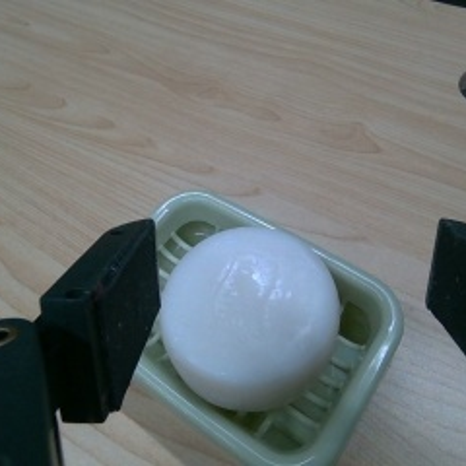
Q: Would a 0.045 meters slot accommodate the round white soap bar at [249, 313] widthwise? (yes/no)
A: No.
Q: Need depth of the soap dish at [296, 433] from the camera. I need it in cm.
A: ~14.8 centimeters.
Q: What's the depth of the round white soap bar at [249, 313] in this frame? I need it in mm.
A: ~144 millimeters.
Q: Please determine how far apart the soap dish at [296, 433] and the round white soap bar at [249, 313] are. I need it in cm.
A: ~4.6 centimeters.
